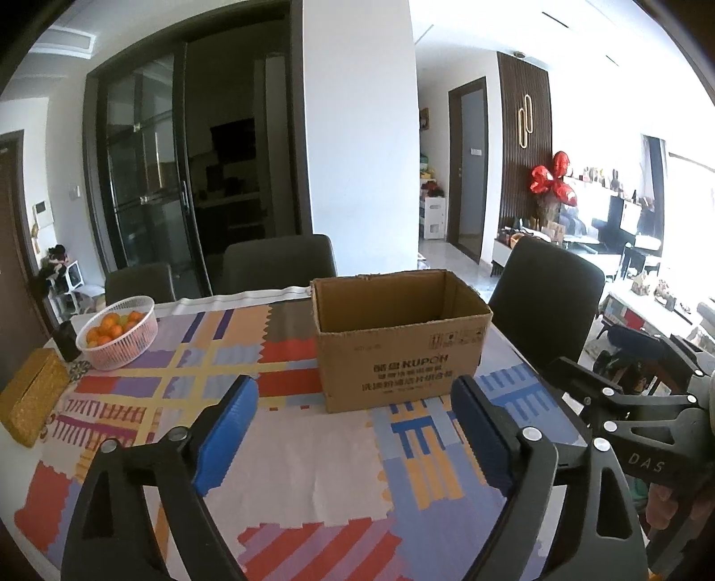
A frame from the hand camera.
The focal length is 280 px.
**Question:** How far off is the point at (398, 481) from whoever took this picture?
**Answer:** About 11.0 inches.

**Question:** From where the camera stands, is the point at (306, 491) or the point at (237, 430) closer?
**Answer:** The point at (237, 430) is closer.

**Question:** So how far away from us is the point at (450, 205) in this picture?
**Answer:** Looks like 131.8 inches.

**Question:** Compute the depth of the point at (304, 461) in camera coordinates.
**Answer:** Close to 12.1 inches.

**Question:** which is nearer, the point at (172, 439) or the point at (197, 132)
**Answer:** That's the point at (172, 439).

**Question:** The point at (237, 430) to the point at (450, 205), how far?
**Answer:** approx 148.4 inches

